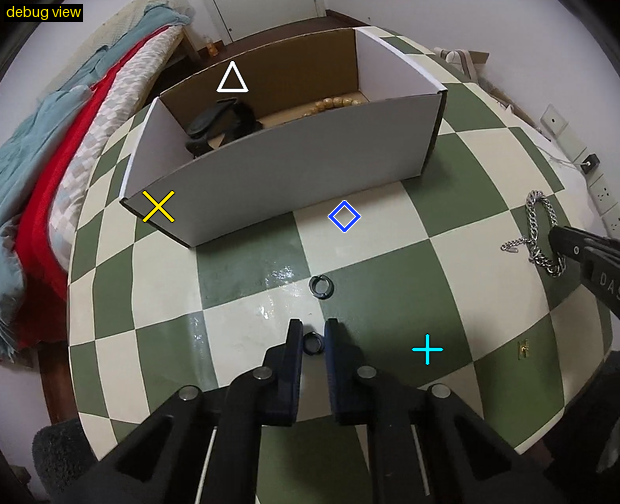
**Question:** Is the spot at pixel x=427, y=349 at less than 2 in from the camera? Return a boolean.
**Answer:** False

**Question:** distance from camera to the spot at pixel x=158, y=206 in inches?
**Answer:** 4.4 in

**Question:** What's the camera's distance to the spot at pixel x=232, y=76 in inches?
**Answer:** 6.0 in

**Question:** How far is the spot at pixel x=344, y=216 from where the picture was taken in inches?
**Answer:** 5.9 in

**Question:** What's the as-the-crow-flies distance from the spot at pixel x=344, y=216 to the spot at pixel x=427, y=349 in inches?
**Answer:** 3.7 in

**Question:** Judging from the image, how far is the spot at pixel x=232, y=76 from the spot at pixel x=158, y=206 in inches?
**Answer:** 5.0 in

